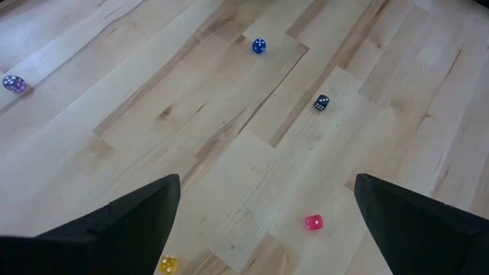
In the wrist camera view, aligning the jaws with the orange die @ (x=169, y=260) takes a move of 8.4 centimetres to the left and 13.2 centimetres down.
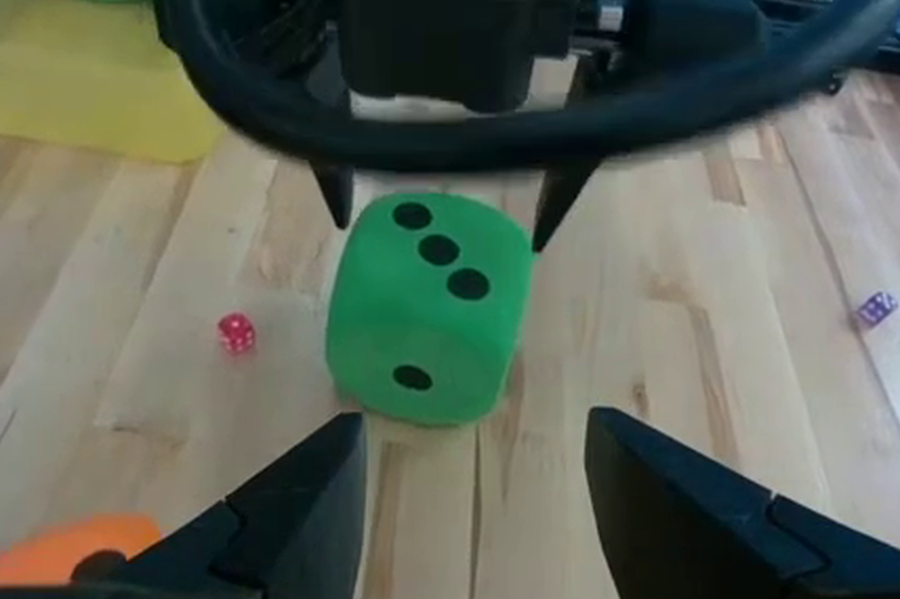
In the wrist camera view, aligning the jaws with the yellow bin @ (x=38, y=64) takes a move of 21.3 centimetres to the left and 6.4 centimetres up.
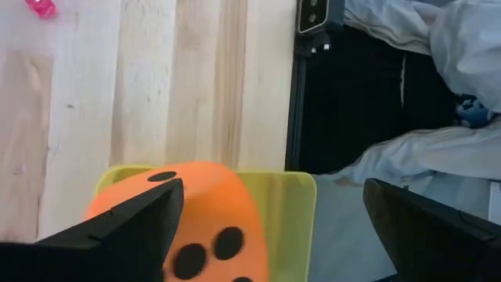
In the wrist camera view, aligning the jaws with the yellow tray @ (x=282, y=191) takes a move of 2.3 centimetres to the right and 9.3 centimetres down.
